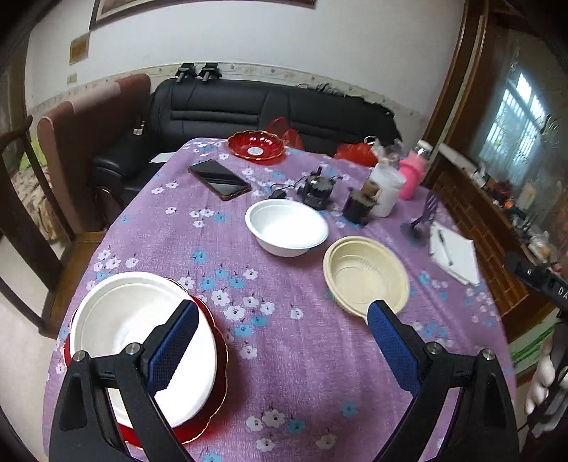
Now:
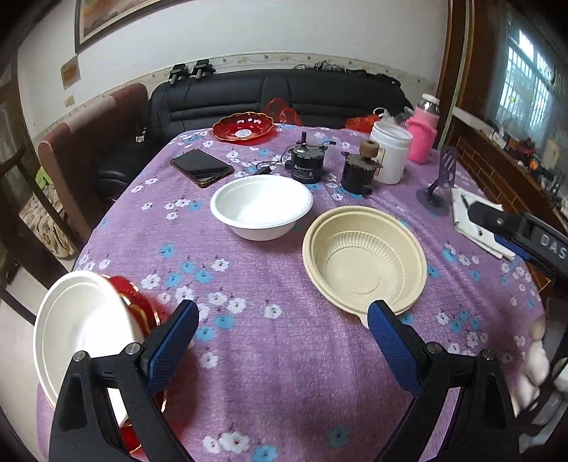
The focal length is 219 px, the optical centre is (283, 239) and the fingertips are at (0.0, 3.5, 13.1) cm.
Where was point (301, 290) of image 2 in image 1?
[316, 298]
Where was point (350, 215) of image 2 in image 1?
[355, 243]
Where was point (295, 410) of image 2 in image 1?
[317, 389]
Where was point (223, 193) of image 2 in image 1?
[253, 212]
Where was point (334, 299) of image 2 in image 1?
[348, 305]
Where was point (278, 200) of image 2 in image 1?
[300, 225]
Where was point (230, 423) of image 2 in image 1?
[270, 403]
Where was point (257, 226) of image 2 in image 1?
[285, 246]
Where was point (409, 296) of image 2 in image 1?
[395, 307]
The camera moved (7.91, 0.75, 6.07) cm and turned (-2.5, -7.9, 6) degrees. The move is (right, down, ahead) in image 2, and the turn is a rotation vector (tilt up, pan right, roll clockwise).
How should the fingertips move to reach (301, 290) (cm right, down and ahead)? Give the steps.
In image 1: (316, 298)
Lens distortion: small
With the camera's turn undone = (316, 298) rotated by (2.5, 7.9, -6) degrees = (353, 284)
Disparity in x = 353 - 301 = 52 px
Pixels from centre = 353 - 283 = 70 px
Depth = (focal length · move right - pixels from centre · move ahead) / disparity = (219 · 7.91 - 70 · 6.07) / 52 = (1732.29 - 424.9) / 52 = 1307.39 / 52 = 25.1 cm
Right of the camera ≈ 2.0 cm
Down from the camera ≈ 6.0 cm
Offset = (right, down, depth) - fingertips = (2.0, 6.0, 25.1) - (0.0, 3.5, 13.1) = (2.0, 2.5, 12.0) cm
Between the fingers? no
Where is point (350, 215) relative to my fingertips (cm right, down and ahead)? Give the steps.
In image 1: (355, 243)
Lens distortion: small
With the camera's turn undone = (355, 243) rotated by (2.5, 7.9, -6) degrees = (390, 224)
Disparity in x = 390 - 350 = 40 px
Pixels from centre = 390 - 283 = 107 px
Depth = (focal length · move right - pixels from centre · move ahead) / disparity = (219 · 7.91 - 107 · 6.07) / 40 = (1732.29 - 649.49) / 40 = 1082.8 / 40 = 27.1 cm
Right of the camera ≈ 8.6 cm
Down from the camera ≈ -3.1 cm
Offset = (right, down, depth) - fingertips = (8.6, -3.1, 27.1) - (0.0, 3.5, 13.1) = (8.6, -6.6, 14.0) cm
Between the fingers? no
